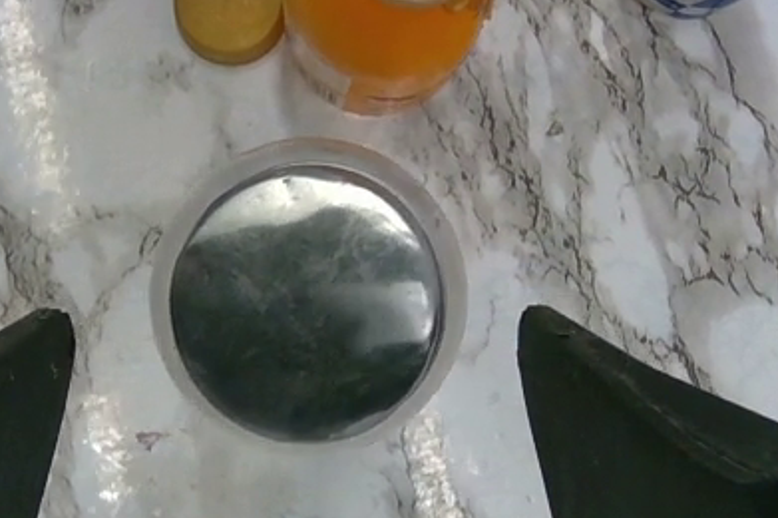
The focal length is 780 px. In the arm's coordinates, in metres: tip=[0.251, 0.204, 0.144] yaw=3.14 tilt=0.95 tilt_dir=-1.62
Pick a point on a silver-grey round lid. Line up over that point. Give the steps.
Silver-grey round lid: pixel (307, 297)
Where the gripper would land: (291, 326)
Offset right in the picture ≈ 0.003 m
Offset up in the picture ≈ 0.005 m
Picture right, in the arm's axes = (cos(yaw), sin(yaw)) = (cos(3.14), sin(3.14)) = (-1.000, 0.002)
Picture up, in the arm's axes = (-sin(yaw), cos(yaw)) = (-0.002, -1.000)
Move = offset right * picture right + offset up * picture up = 0.003 * (-1.000, 0.002) + 0.005 * (-0.002, -1.000) = (-0.003, -0.005) m
Goal = tip + move = (0.251, 0.204) + (-0.003, -0.005) = (0.248, 0.199) m
Length of the move = sqrt((-0.003)^2 + (-0.005)^2) = 0.006 m
Already lined up (within 0.02 m)? 0.006 < 0.02, so yes
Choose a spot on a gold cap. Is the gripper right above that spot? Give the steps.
Gold cap: pixel (227, 0)
Where the gripper would land: (291, 326)
Offset right in the picture ≈ -0.018 m
Offset up in the picture ≈ 0.106 m
Picture right, in the arm's axes = (cos(yaw), sin(yaw)) = (cos(3.14), sin(3.14)) = (-1.000, 0.002)
Picture up, in the arm's axes = (-sin(yaw), cos(yaw)) = (-0.002, -1.000)
Move = offset right * picture right + offset up * picture up = -0.018 * (-1.000, 0.002) + 0.106 * (-0.002, -1.000) = (0.018, -0.106) m
Goal = tip + move = (0.251, 0.204) + (0.018, -0.106) = (0.269, 0.098) m
Length of the move = sqrt(0.018^2 + (-0.106)^2) = 0.108 m
Lined up (within 0.02 m)? 0.108 >= 0.02, so no
